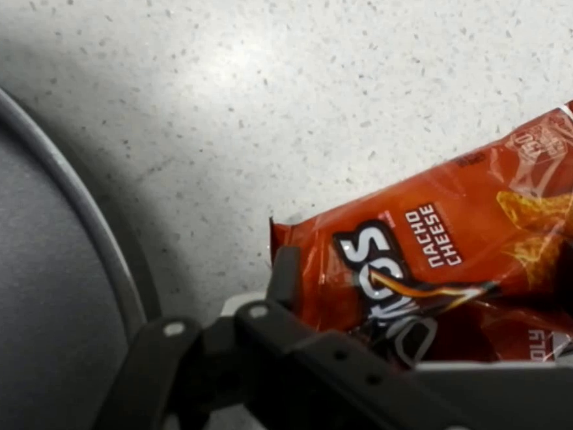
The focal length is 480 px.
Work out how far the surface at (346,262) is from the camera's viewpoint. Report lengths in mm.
176 millimeters
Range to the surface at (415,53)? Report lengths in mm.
202 millimeters
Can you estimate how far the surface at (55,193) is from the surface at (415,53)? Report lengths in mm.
162 millimeters
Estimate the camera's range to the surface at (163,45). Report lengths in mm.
205 millimeters
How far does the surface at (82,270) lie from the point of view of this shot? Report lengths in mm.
207 millimeters
